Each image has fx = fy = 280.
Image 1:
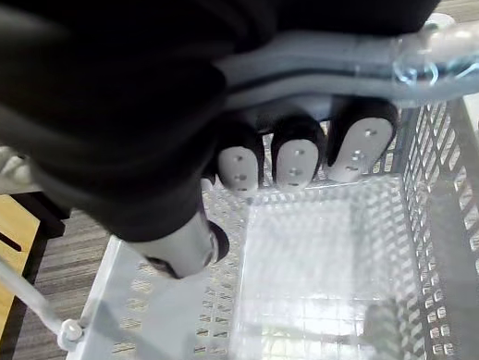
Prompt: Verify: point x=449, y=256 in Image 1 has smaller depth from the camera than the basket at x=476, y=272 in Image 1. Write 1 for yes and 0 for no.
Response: 0

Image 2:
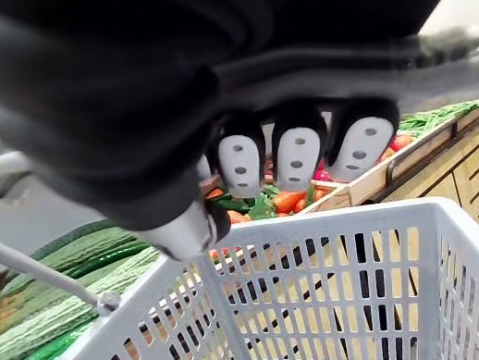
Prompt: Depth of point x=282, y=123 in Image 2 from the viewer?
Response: 8.3 centimeters.

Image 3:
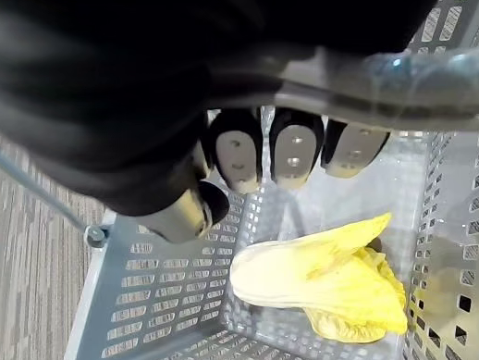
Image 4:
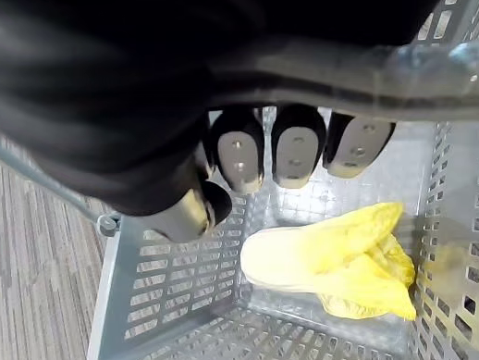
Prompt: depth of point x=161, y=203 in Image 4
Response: 7.7 centimeters.

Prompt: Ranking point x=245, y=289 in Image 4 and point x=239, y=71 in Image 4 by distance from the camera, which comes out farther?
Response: Point x=245, y=289 in Image 4.

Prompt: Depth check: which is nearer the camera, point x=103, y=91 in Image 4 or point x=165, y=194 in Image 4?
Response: Point x=103, y=91 in Image 4.

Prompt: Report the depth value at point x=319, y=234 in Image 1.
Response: 36.9 centimeters.

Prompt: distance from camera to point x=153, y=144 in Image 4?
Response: 6.1 centimeters.

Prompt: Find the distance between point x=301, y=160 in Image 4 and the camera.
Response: 9.6 centimeters.

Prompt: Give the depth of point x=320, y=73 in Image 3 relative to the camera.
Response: 6.2 centimeters.

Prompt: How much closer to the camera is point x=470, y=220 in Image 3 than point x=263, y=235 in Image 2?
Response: 13.4 centimeters.

